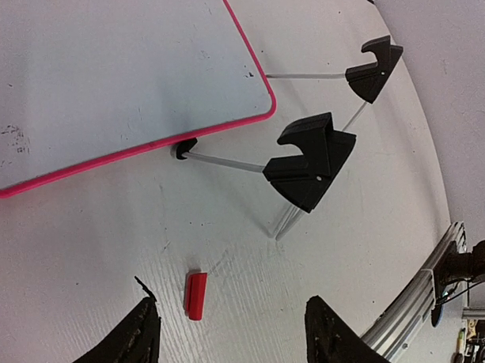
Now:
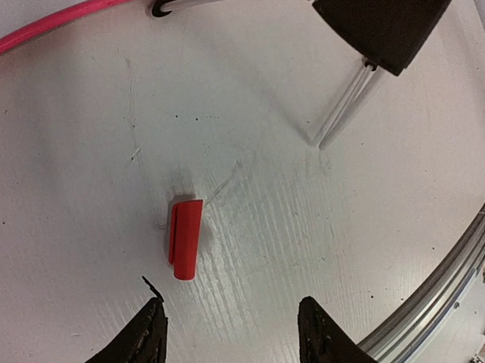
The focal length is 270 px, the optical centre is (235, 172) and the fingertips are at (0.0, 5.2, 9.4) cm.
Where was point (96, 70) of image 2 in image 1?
[143, 192]
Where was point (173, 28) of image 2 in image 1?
[188, 167]
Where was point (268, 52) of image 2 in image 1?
[244, 179]
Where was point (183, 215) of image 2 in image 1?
[196, 281]
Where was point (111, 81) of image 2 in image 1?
[151, 199]
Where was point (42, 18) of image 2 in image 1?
[109, 154]
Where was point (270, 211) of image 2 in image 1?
[245, 279]
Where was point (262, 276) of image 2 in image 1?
[241, 320]
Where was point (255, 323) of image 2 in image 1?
[237, 353]
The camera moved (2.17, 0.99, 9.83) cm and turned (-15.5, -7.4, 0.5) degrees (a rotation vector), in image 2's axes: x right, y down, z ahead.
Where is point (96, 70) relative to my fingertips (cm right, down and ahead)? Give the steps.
In image 1: (143, 192)
Lens distortion: too large to triangulate
Depth by eye ≈ 11.7 cm
Right of the camera ≈ -7.0 cm
Down from the camera ≈ -5.1 cm
From the fingertips = (right, down, depth) - fingertips = (-7.0, -5.1, 11.7) - (0.0, 5.2, 9.4) = (-7.0, -10.3, 2.3) cm
Between the fingers? no
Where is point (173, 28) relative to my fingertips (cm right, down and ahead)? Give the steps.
In image 1: (188, 167)
Lens distortion: too large to triangulate
Depth by eye ≈ 13.1 cm
Right of the camera ≈ -3.4 cm
Down from the camera ≈ -7.9 cm
From the fingertips = (right, down, depth) - fingertips = (-3.4, -7.9, 13.1) - (0.0, 5.2, 9.4) = (-3.4, -13.1, 3.7) cm
Between the fingers? no
